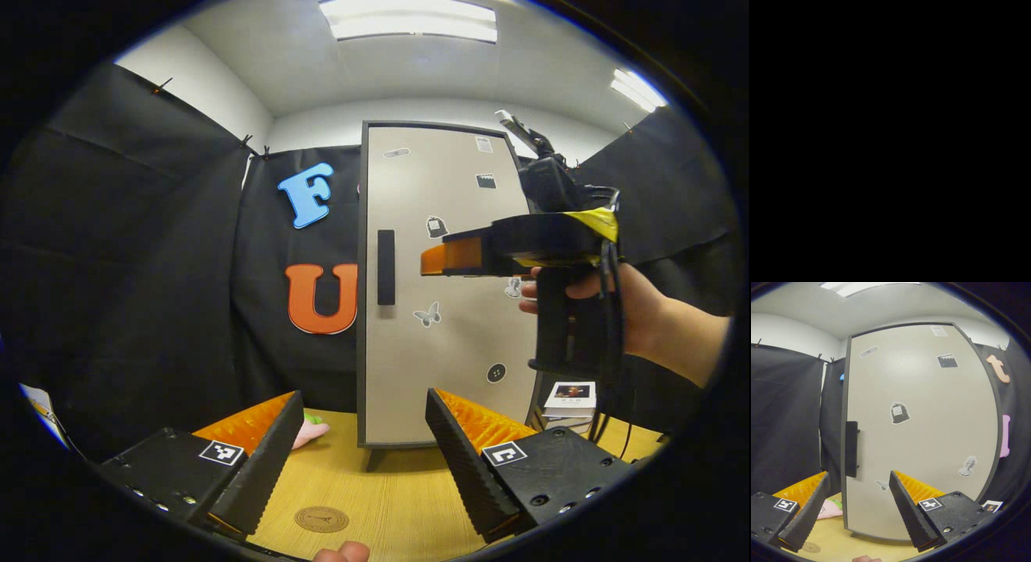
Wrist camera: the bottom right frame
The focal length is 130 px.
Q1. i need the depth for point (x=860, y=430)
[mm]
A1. 285 mm

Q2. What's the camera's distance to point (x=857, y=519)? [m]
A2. 0.259 m

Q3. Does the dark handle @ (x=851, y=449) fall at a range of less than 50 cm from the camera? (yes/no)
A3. yes

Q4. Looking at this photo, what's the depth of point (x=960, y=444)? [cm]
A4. 20.8 cm

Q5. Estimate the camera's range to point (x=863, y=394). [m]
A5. 0.292 m

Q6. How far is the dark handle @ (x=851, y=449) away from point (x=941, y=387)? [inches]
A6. 9.6 in

